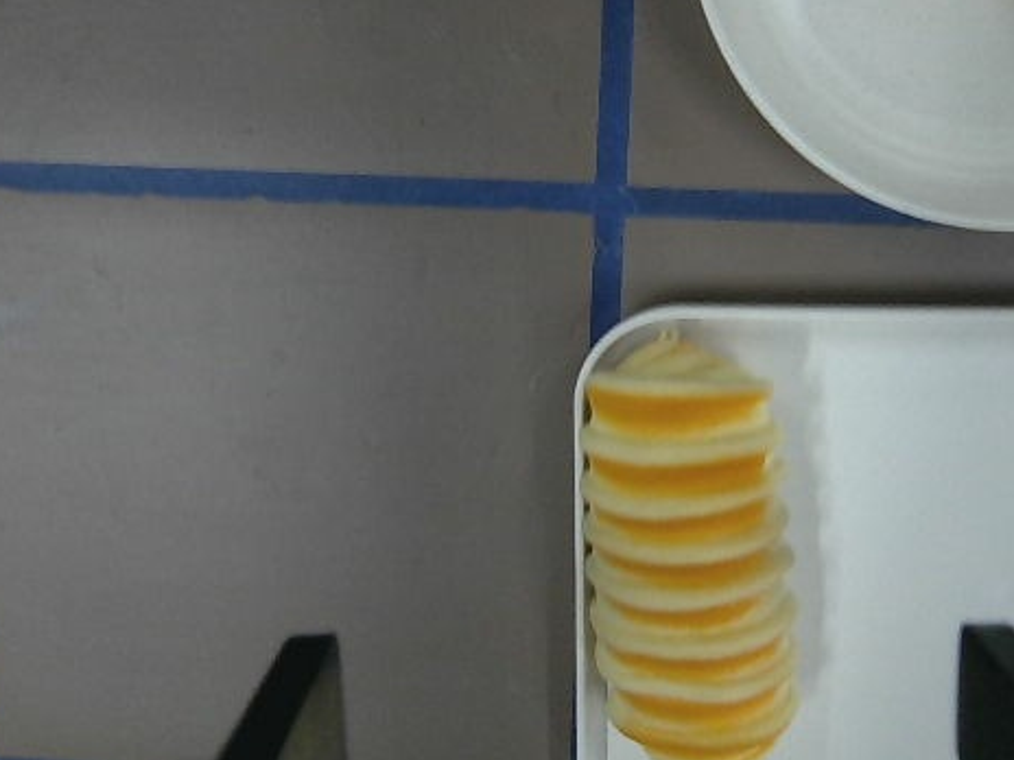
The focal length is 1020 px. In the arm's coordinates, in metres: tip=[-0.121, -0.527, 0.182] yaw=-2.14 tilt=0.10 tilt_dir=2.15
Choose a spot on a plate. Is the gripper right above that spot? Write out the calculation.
Plate: pixel (988, 90)
Where the gripper would land: (628, 376)
Offset right in the picture ≈ 0.110 m
Offset up in the picture ≈ 0.084 m
Picture right, in the arm's axes = (cos(yaw), sin(yaw)) = (cos(-2.14), sin(-2.14)) = (-0.539, -0.842)
Picture up, in the arm's axes = (-sin(yaw), cos(yaw)) = (0.842, -0.539)
Move = offset right * picture right + offset up * picture up = 0.110 * (-0.539, -0.842) + 0.084 * (0.842, -0.539) = (0.011, -0.138) m
Goal = tip + move = (-0.121, -0.527) + (0.011, -0.138) = (-0.110, -0.665) m
Distance to move = sqrt(0.011^2 + (-0.138)^2) = 0.138 m
Lined up (within 0.02 m)? 0.138 >= 0.02, so no
